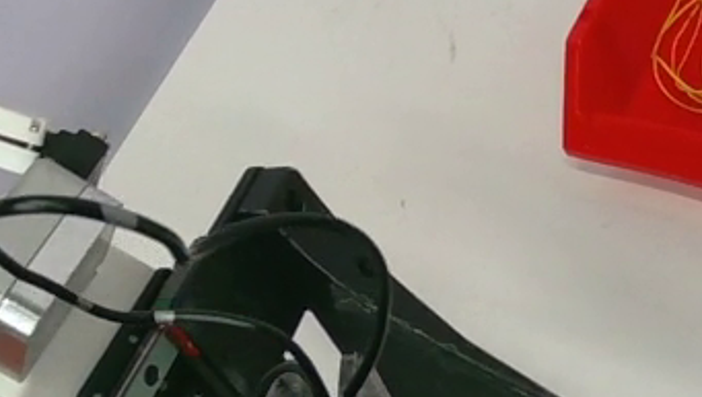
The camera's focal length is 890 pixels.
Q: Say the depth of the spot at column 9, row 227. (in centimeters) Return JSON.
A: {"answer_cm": 21.4}
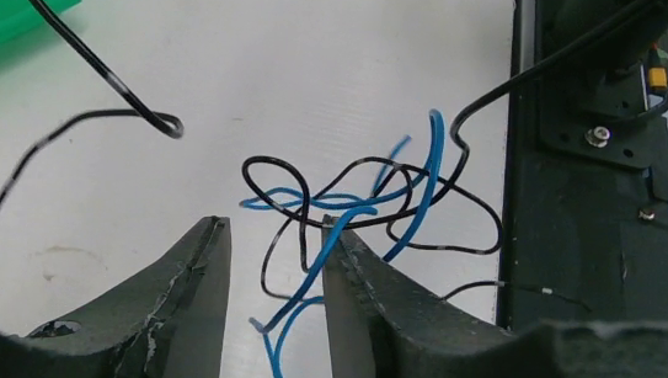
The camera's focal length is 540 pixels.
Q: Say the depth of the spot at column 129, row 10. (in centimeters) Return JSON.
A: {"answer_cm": 36.2}
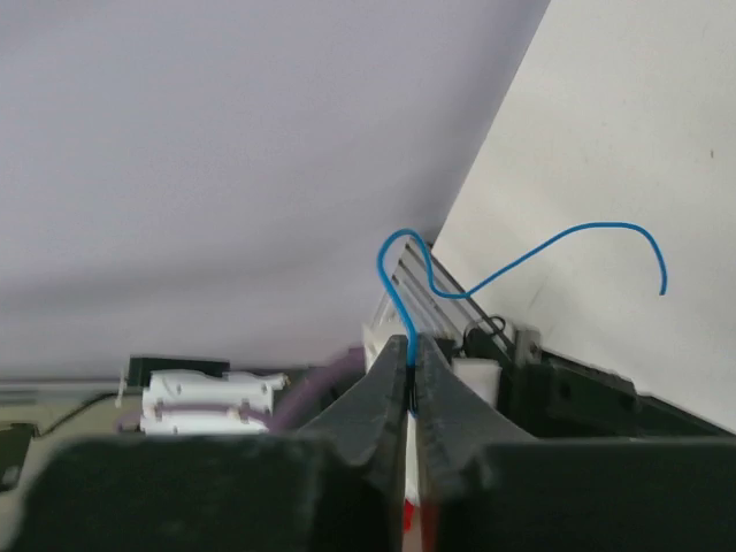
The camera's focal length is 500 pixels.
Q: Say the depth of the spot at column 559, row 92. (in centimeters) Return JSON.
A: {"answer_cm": 55.0}
